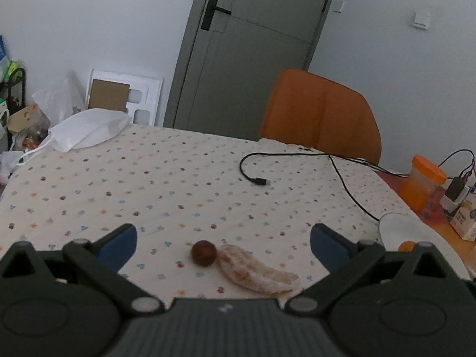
To keep a tool well away from the orange-lidded cup, on which side of the round olive-brown fruit at (202, 251) should it wait, left or right in the image?
1. right
2. left
Answer: 2. left
For someone facing the lens head-on, which arm, right or left, would have to reach across their body to touch the orange-lidded cup?
1. right
2. left
Answer: 1. right
If this picture were rotated 90 degrees clockwise, which of the round olive-brown fruit at (202, 251) or the orange-lidded cup would be further left?
1. the round olive-brown fruit
2. the orange-lidded cup
Answer: 1. the round olive-brown fruit
If both were identical tools, which would look smaller to this wrist camera, the orange-lidded cup or the round olive-brown fruit at (202, 251)?
1. the round olive-brown fruit
2. the orange-lidded cup
Answer: 2. the orange-lidded cup
